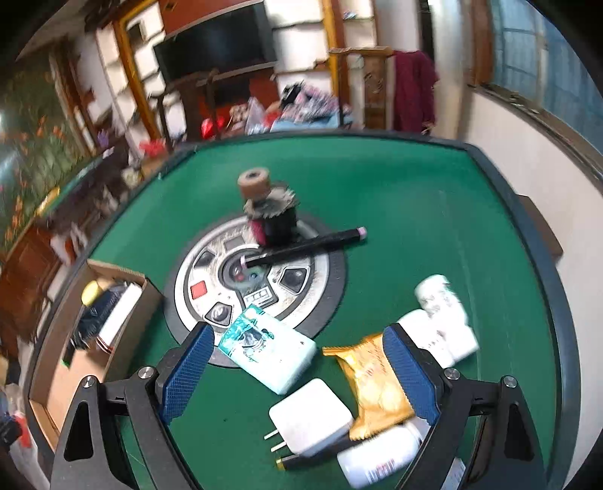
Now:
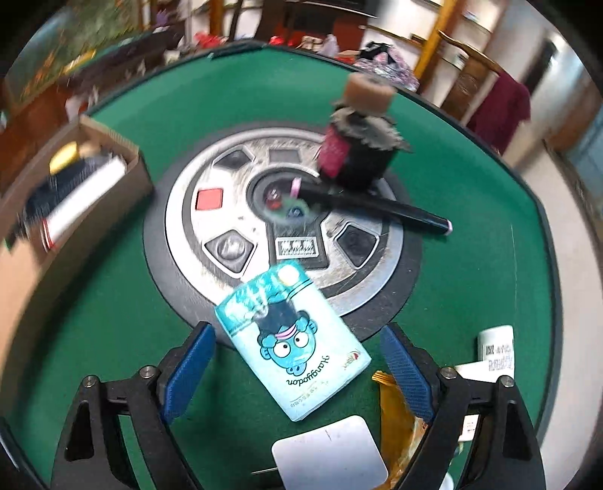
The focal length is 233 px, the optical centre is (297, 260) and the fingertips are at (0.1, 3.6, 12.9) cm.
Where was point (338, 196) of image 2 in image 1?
[270, 255]
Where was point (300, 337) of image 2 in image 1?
[266, 343]
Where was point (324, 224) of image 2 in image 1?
[269, 276]
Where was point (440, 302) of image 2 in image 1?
[371, 286]
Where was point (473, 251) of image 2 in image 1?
[397, 234]
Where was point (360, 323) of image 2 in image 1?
[309, 326]
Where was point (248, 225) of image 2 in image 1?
[225, 296]
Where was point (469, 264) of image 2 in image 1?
[394, 246]
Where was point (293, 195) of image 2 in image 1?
[244, 267]
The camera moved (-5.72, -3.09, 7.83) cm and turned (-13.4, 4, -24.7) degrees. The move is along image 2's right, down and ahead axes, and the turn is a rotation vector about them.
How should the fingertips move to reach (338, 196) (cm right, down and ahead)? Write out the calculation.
Same point in image 1: (270, 255)
Lens distortion: small
With the camera's turn undone = (270, 255) rotated by (13.4, -4, 24.7) degrees = (269, 185)
Shift in x = 269 − 338 = -69 px
Pixels from centre = 269 − 297 = -28 px
Depth = (focal length × move right − pixels from centre × move ahead) ÷ shift = (233 × (-5.72) − (-28) × 7.83) ÷ (-69) = (-1332.76 − (-219.24)) ÷ (-69) = -1113.52 ÷ (-69) = 16.1 cm
Right of the camera ≈ 3.0 cm
Down from the camera ≈ -4.6 cm
Offset = (right, down, depth) − fingertips = (3.0, -4.6, 16.1) − (0.1, 3.6, 12.9) = (2.9, -8.2, 3.2) cm
If I closed now, would that point be between the fingertips? no
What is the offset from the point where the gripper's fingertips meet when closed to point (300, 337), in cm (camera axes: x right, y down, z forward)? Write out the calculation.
Same point in image 1: (266, 343)
Lens distortion: small
With the camera's turn undone = (266, 343) rotated by (13.4, -4, 24.7) degrees = (232, 265)
Shift in y = 265 − 337 = -72 px
Pixels from centre = 265 − 260 = 5 px
Depth = (focal length × move down − pixels from centre × move ahead) ÷ shift = (233 × (-3.09) − 5 × 7.83) ÷ (-72) = (-719.97 − 39.15) ÷ (-72) = -759.12 ÷ (-72) = 10.5 cm
Right of the camera = (x − centre x) × depth ÷ focal length = (300 − 297) × 10.5 ÷ 233 = 0.1 cm
Down from the camera = (y − centre y) × depth ÷ focal length = (337 − 260) × 10.5 ÷ 233 = 3.5 cm
Offset = (right, down, depth) − fingertips = (0.1, 3.5, 10.5) − (0.1, 3.6, 12.9) = (0.0, -0.1, -2.4) cm
If I closed now, would that point be between the fingertips? yes
